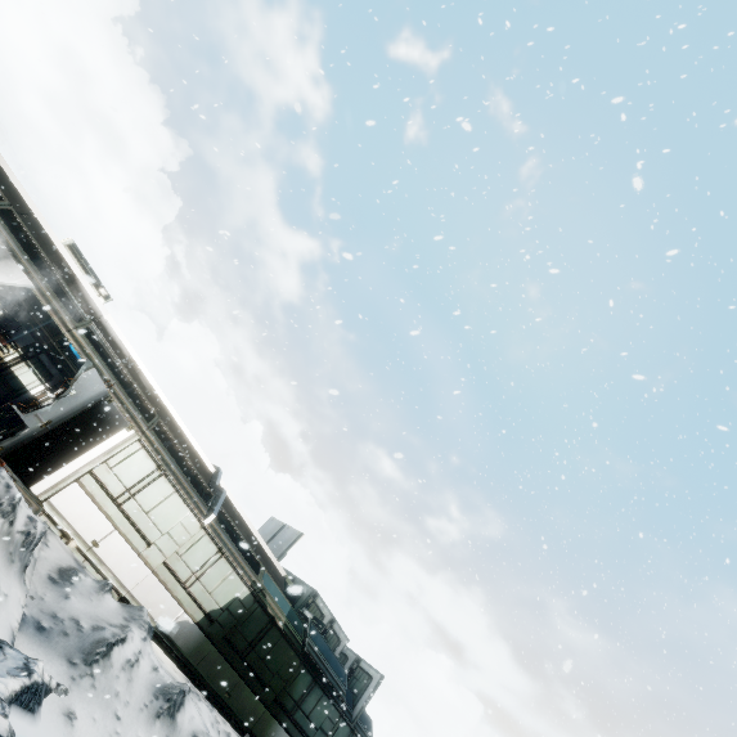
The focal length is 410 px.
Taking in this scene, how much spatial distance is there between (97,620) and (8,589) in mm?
2244

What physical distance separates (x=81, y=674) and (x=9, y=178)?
1393 cm

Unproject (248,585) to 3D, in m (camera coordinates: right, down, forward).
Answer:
(-4.21, 7.63, 14.85)

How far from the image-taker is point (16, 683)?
596cm

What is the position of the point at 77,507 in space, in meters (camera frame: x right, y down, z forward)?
(-7.95, 3.78, 11.59)

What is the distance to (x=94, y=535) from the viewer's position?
38.9ft

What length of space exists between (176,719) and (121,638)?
2.23 metres

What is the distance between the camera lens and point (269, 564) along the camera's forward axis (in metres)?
18.3

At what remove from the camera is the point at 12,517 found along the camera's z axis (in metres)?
8.10

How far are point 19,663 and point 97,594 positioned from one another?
3.72 m

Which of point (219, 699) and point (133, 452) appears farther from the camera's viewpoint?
point (219, 699)

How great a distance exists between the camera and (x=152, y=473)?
1279 centimetres

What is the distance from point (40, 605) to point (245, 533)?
9309mm

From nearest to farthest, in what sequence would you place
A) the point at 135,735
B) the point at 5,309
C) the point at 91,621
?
the point at 135,735
the point at 91,621
the point at 5,309

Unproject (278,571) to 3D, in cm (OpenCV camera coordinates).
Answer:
(-403, 905, 1879)

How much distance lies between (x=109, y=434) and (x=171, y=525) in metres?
3.43

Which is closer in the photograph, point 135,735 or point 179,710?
point 135,735

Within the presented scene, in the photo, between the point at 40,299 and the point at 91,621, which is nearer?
the point at 91,621

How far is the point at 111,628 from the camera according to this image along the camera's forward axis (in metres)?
9.15

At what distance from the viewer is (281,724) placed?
51.5ft

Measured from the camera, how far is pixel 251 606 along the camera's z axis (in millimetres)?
14919

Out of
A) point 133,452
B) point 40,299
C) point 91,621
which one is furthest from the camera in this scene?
point 133,452

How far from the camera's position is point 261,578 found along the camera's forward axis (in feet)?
52.7
